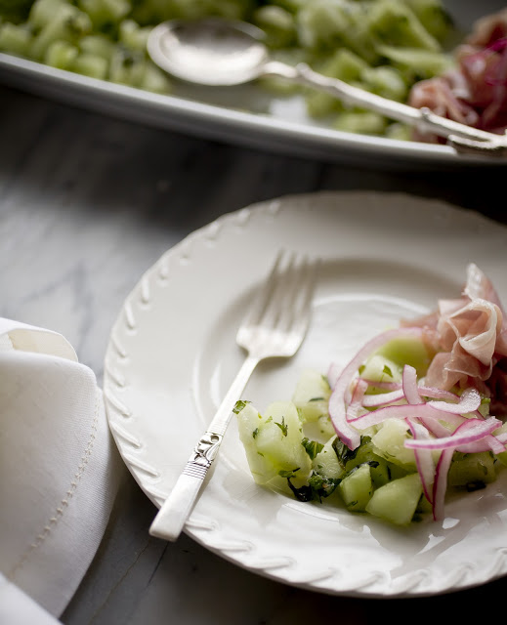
distant one of the spoon bowl at column 209, row 51, the fork handle at column 198, row 463: spoon bowl
point-to-point distance the silver fork at column 259, row 345–the spoon bowl at column 209, row 51 (meters): 0.26
estimated depth of the pickled red onion slice at column 347, row 380 (meters): 0.45
the diced honeydew melon at column 274, row 442 distance from viewpoint (meters): 0.42
camera-nearest of point column 259, row 125 and the silver fork at column 259, row 345: silver fork at column 259, row 345
